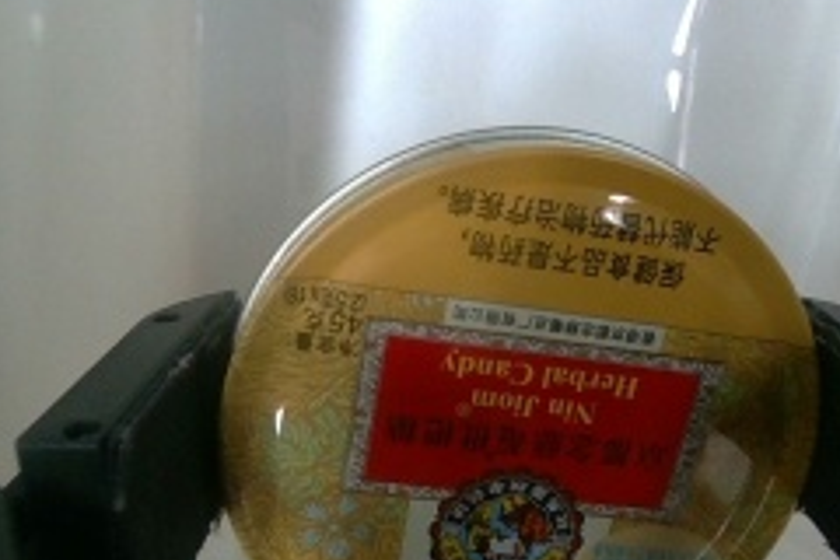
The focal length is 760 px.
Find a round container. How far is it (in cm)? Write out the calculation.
Position in the image: (519, 393)
Edge pixels: (225, 411), (813, 411)
Apparent size = 813 - 225 = 588 px
True size: about 6.4 cm
Distance from the camera = focal length * true size / apparent size = 760 * 6.4 / 588 = 8.3 cm
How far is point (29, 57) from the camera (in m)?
0.163
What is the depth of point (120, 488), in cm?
6.6
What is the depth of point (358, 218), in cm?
7.5
